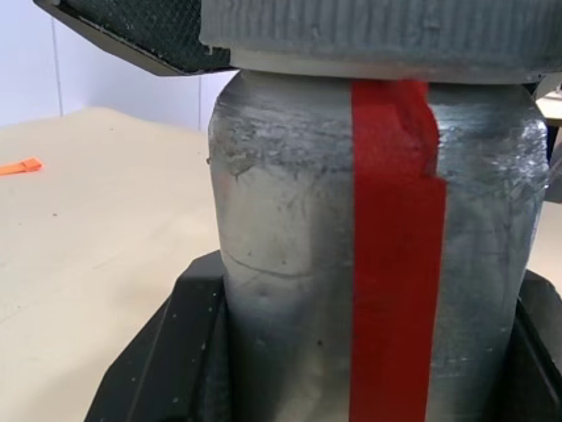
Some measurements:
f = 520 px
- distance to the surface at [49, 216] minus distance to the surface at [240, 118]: 409 mm
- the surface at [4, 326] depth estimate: 324 mm
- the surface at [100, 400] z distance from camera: 63 mm
